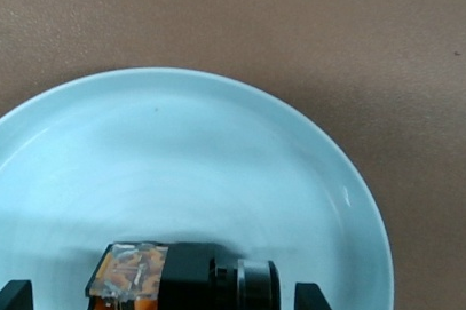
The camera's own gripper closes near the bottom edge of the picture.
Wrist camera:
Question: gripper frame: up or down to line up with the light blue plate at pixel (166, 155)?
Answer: Up

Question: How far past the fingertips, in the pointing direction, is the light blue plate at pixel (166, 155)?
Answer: Roughly 1.2 cm

